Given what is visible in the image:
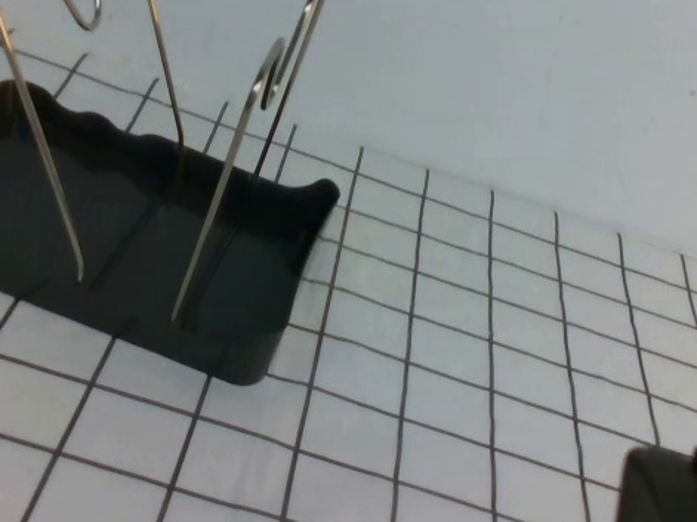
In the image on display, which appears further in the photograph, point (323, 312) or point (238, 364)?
point (323, 312)

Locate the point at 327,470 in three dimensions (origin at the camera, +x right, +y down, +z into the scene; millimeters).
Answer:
(-9, 96, 402)

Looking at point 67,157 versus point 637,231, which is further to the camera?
point 637,231

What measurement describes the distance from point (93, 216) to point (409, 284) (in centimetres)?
18.5

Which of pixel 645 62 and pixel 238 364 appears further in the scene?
pixel 645 62

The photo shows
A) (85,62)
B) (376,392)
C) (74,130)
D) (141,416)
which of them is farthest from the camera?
(85,62)

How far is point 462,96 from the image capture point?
1.966 feet

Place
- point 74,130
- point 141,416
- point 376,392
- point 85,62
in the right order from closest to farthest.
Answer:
point 141,416 < point 376,392 < point 74,130 < point 85,62

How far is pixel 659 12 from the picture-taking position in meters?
0.555

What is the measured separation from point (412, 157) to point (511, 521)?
0.957ft

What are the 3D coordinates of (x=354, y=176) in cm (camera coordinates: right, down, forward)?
(0.4, -5.7, 59.7)

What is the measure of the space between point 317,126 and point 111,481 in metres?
0.326

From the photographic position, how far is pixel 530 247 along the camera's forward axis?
0.602 meters

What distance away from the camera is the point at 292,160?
58.6 centimetres

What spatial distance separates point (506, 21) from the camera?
22.25 inches

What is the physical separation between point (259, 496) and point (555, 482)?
15.5 centimetres

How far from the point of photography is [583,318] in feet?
1.837

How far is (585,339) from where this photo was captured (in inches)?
21.43

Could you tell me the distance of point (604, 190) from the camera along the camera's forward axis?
0.636 meters

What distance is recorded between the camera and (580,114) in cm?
60.1

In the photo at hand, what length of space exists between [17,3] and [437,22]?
27.5 cm

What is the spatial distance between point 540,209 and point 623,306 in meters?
0.097

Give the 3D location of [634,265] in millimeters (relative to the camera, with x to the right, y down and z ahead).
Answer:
(198, 3, 626)
